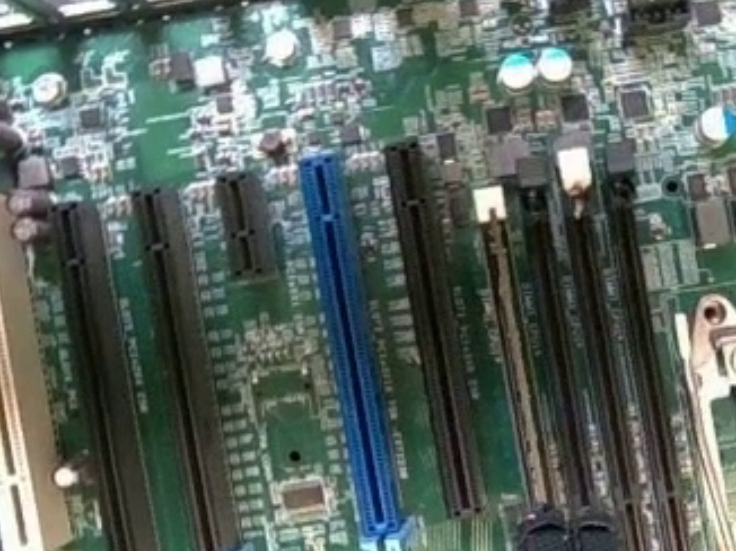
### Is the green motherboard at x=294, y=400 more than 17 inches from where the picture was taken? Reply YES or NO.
NO

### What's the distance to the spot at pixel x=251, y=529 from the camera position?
8.8 inches

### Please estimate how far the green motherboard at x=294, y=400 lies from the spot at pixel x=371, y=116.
2.8 inches

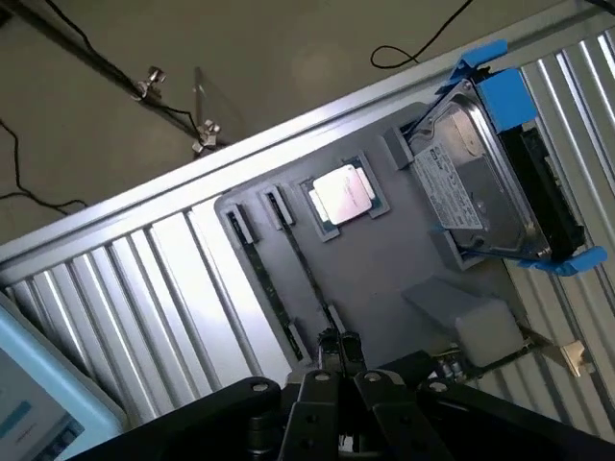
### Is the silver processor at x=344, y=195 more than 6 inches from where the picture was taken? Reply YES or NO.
YES

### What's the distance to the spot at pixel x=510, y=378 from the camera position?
13.2 inches

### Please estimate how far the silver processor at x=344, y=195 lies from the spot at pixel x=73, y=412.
11.1 inches

